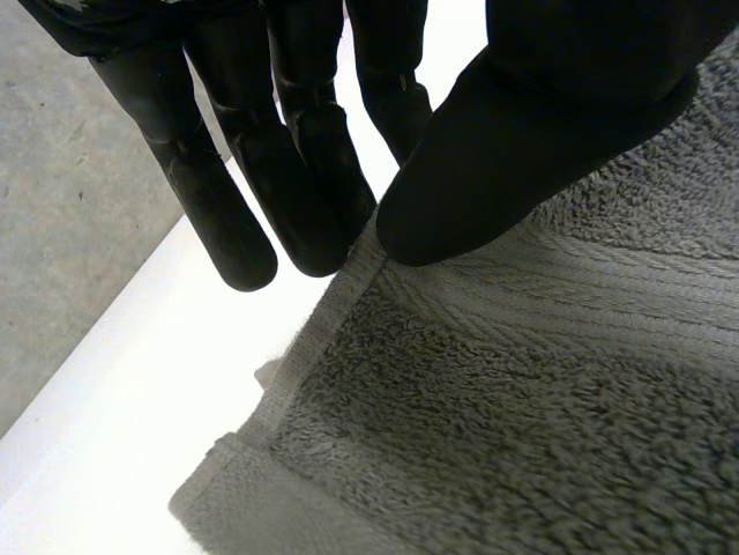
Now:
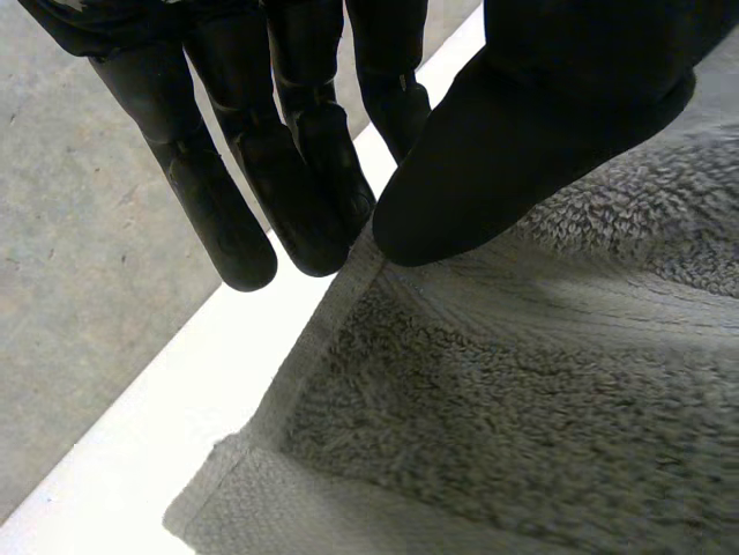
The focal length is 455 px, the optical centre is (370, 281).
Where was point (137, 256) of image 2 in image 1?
[95, 192]
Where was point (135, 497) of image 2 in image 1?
[114, 409]
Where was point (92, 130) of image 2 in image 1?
[31, 62]
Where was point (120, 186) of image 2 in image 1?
[69, 122]
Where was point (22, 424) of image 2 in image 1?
[2, 355]
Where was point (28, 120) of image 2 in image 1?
out of view
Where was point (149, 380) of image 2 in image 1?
[119, 310]
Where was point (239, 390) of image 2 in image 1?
[201, 311]
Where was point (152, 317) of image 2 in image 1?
[117, 251]
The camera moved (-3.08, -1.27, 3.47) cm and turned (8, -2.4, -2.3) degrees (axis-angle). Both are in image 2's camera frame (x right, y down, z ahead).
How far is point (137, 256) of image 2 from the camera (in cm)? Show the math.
Match in image 1: (95, 192)
Lens distortion: small
With the camera's turn undone = (95, 192) rotated by (-8, 2.4, 2.3) degrees = (128, 248)
Parallax in x = 128 - 137 = -9 px, too small to triangulate
Estimated depth ≈ 50.7 cm
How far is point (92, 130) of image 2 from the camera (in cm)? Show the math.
Match in image 1: (31, 62)
Lens distortion: small
With the camera's turn undone = (31, 62) rotated by (-8, 2.4, 2.3) degrees = (84, 129)
Parallax in x = 84 - 92 = -8 px, too small to triangulate
Estimated depth ≈ 47.3 cm
